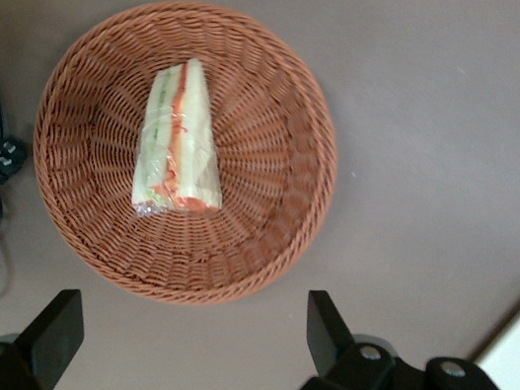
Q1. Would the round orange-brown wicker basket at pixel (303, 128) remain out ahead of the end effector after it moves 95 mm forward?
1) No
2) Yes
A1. 2

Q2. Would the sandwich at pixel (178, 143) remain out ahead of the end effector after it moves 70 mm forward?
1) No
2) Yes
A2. 2

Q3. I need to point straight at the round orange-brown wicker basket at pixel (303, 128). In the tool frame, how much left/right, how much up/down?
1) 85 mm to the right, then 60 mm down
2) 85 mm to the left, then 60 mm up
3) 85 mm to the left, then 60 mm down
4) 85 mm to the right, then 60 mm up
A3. 4

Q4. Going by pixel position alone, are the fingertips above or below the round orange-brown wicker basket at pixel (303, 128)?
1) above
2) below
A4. 2

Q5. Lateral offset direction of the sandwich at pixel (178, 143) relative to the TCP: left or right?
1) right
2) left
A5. 2

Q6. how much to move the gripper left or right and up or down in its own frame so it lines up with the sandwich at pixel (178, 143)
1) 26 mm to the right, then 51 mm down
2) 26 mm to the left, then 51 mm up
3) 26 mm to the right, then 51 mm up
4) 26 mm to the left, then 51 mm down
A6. 2

